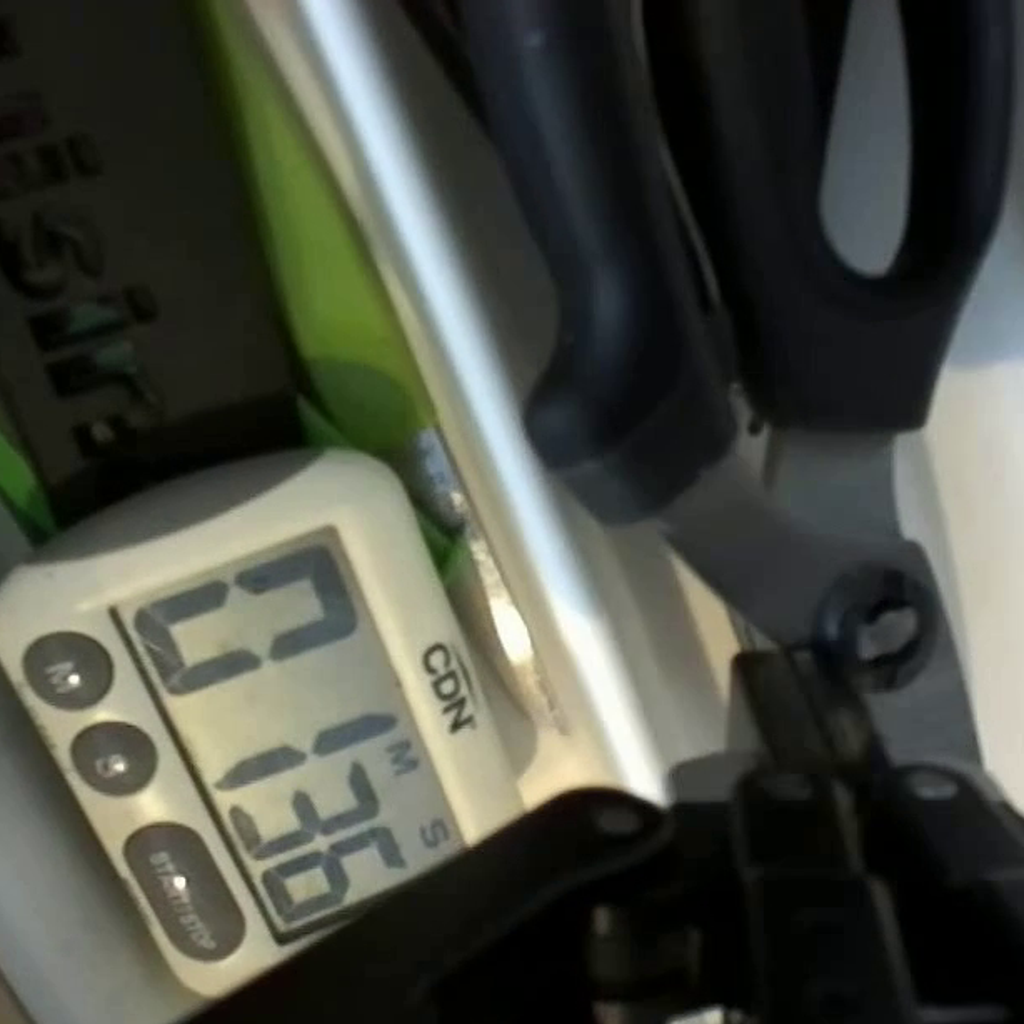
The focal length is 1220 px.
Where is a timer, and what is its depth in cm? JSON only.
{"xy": [220, 631], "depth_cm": 17.8}
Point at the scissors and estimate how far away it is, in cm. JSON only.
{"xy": [621, 122], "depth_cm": 13.3}
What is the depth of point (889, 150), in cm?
17.6
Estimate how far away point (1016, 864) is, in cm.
10.9
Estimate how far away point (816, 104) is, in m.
0.151
